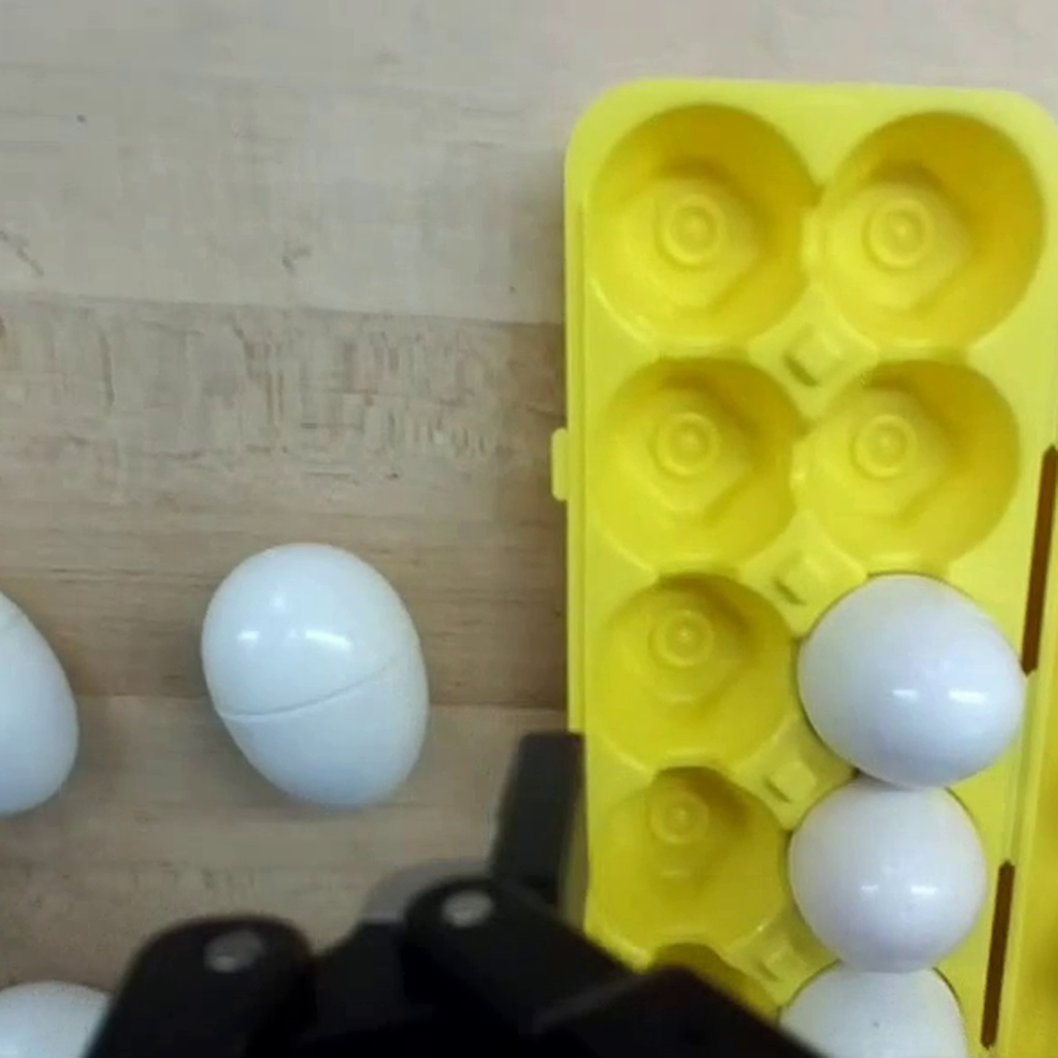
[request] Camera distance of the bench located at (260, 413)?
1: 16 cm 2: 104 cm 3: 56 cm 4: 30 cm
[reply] 4
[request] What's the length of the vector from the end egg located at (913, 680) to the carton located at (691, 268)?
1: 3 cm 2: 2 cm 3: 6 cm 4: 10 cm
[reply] 4
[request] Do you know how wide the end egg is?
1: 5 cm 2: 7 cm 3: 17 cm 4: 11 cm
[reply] 1
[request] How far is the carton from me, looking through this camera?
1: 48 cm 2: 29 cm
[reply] 2
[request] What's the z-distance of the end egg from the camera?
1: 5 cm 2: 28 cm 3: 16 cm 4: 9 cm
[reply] 2
